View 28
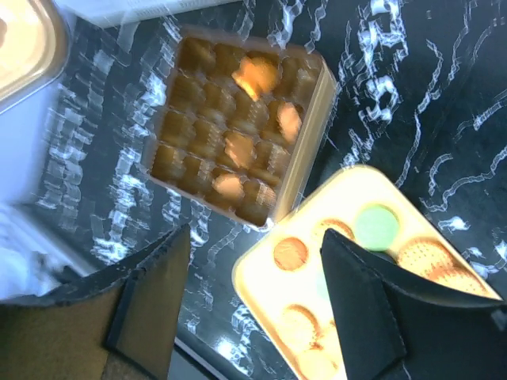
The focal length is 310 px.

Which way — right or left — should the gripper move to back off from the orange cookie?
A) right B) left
B) left
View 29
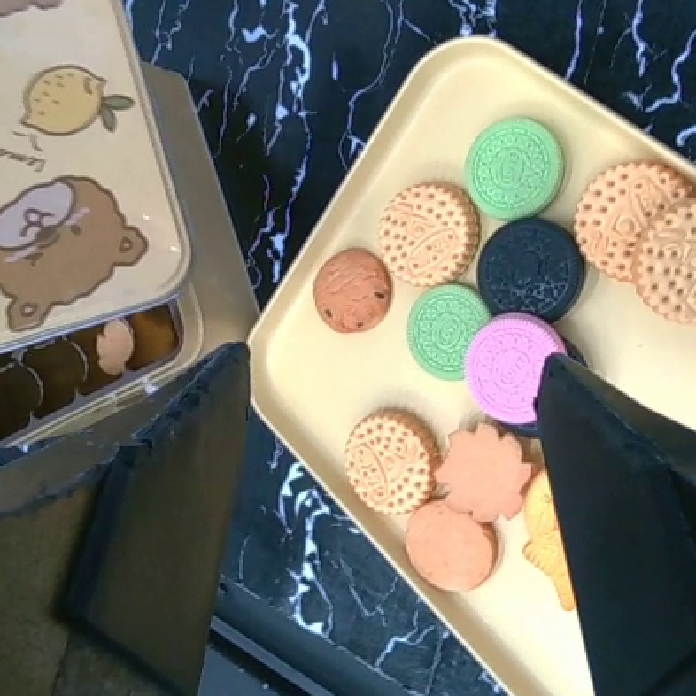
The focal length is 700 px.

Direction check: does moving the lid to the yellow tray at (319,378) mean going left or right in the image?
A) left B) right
B) right
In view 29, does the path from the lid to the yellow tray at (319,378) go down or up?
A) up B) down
B) down
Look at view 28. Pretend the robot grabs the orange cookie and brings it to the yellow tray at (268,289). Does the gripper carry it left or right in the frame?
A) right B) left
B) left
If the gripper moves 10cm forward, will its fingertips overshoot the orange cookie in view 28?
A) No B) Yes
B) Yes
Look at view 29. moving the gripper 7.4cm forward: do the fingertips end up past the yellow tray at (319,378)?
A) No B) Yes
A) No
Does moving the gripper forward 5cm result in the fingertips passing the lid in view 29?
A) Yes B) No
B) No
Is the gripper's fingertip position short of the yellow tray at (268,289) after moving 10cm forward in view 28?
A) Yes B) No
B) No
